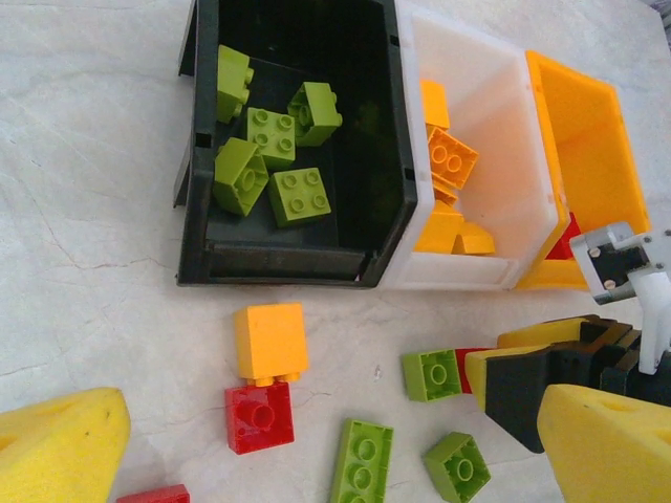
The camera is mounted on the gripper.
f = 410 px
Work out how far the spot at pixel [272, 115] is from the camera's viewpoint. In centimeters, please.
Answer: I'd say 26.4 centimeters.
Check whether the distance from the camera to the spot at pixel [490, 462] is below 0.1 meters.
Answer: no
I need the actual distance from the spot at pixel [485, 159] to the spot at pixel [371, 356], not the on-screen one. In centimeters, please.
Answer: Just about 18.3 centimeters.
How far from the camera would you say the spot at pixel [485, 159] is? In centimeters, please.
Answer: I'd estimate 33.1 centimeters.
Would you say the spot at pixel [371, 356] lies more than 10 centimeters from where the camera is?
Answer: yes
